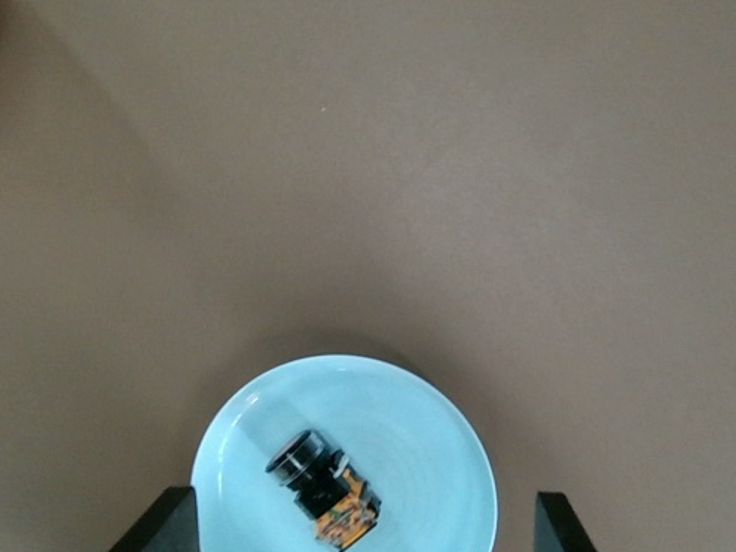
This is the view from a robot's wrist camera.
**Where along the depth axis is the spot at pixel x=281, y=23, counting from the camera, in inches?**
13.7

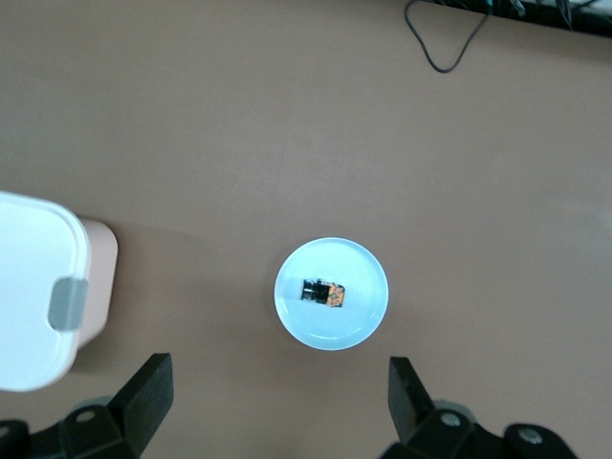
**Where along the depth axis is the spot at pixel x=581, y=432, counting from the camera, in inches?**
25.3

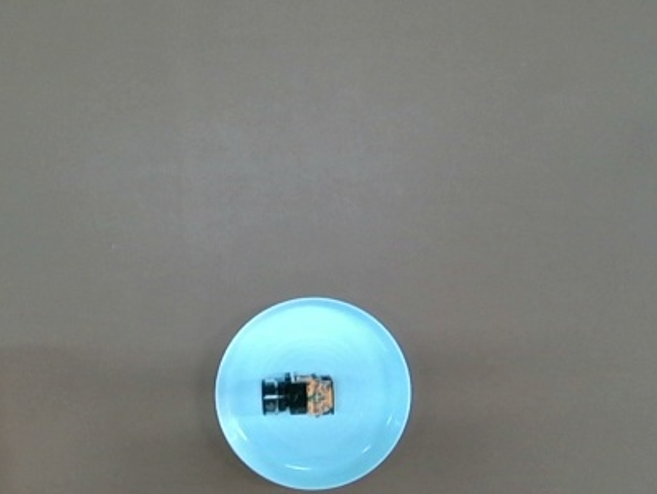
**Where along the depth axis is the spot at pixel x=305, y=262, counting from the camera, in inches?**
24.2

